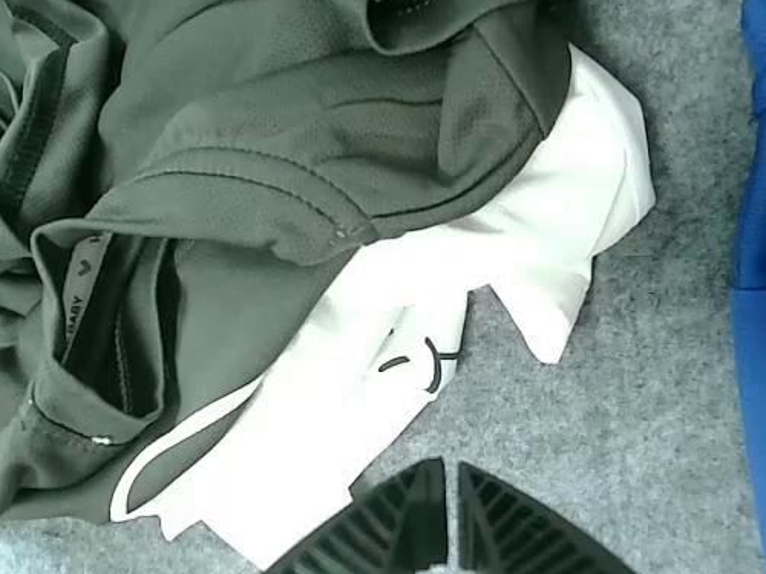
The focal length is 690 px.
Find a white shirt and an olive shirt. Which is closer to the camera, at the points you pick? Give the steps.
White shirt: at (441, 313), depth: about 20.7 cm
Olive shirt: at (230, 163), depth: about 17.1 cm
Comparison: 17.1 < 20.7
Closer: olive shirt
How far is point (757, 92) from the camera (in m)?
0.19
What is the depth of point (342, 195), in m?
0.17
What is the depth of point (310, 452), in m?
0.22
